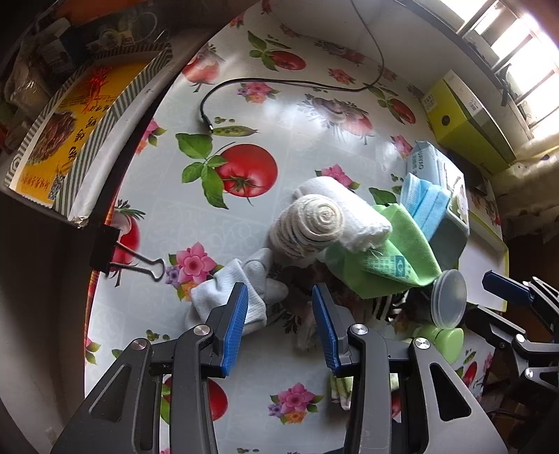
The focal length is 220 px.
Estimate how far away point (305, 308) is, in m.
0.201
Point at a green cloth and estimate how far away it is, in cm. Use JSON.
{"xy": [391, 258], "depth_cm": 16.2}
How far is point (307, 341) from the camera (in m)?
0.185
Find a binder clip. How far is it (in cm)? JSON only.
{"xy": [136, 262], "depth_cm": 18.1}
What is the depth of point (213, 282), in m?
0.168
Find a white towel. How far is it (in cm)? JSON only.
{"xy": [349, 210], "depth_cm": 17.3}
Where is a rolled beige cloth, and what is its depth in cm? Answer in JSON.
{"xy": [314, 217], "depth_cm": 14.1}
